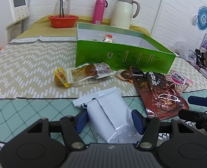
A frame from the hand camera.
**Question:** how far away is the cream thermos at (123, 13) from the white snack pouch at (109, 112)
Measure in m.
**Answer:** approx. 0.677 meters

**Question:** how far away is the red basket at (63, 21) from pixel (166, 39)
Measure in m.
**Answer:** approx. 0.899 meters

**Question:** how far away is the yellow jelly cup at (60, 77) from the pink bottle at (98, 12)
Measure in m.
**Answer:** approx. 0.606 meters

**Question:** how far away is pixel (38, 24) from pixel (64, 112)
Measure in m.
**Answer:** approx. 0.691 meters

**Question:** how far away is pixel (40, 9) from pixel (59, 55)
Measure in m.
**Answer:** approx. 0.576 meters

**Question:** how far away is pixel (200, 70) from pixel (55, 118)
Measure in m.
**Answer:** approx. 1.064 meters

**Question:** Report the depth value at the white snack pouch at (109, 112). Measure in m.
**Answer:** approx. 0.143 meters

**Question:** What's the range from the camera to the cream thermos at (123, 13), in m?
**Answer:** approx. 0.615 meters

